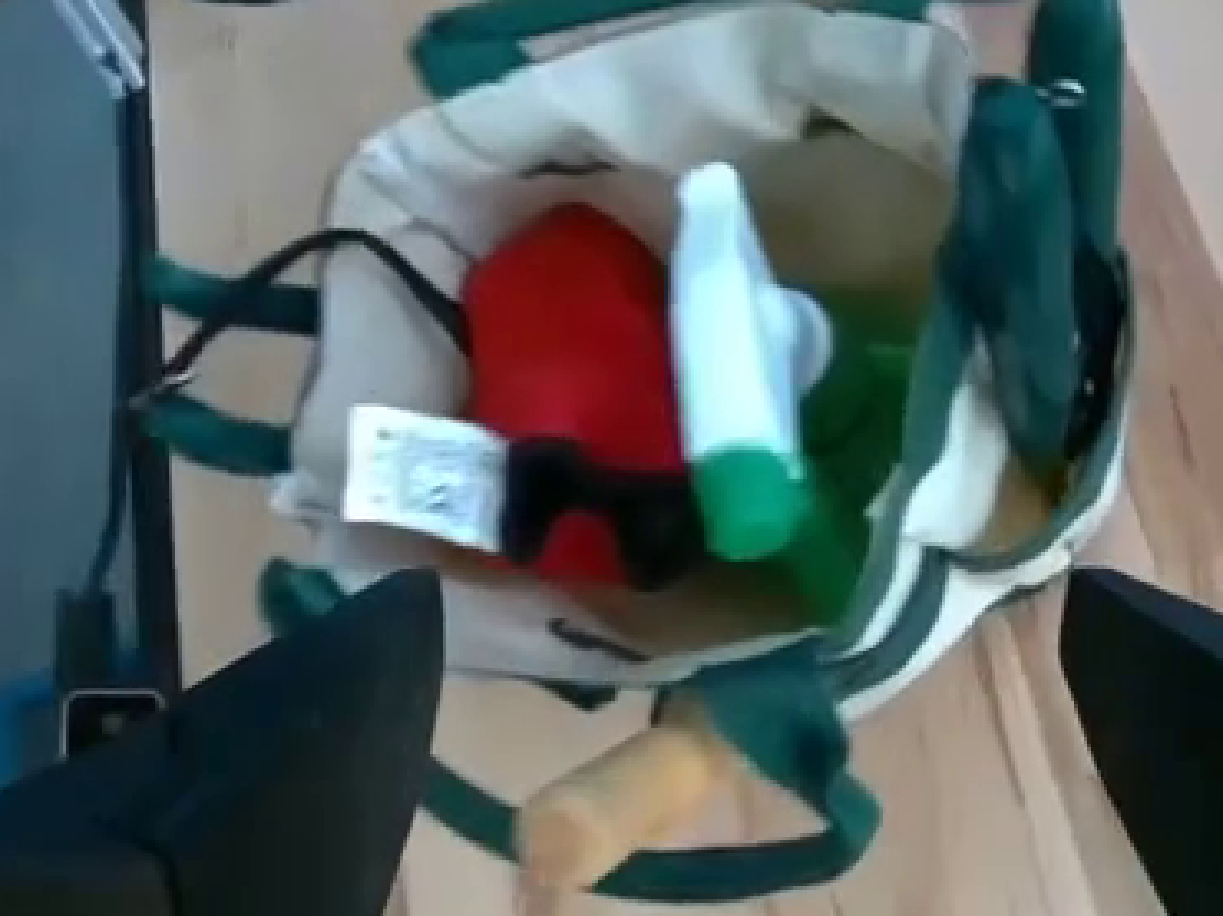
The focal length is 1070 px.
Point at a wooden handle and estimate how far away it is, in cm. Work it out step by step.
Location: (632, 791)
Edges: (596, 761), (650, 840)
Apparent span = sqrt((650 - 596)**2 + (840 - 761)**2) = 96 px
Physical span ~ 1.5 cm
Distance = focal length * physical span / apparent span = 1070 * 1.5 / 96 = 16.7 cm
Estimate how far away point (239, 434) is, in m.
0.240
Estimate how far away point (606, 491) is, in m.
0.221
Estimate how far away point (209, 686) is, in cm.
7.7
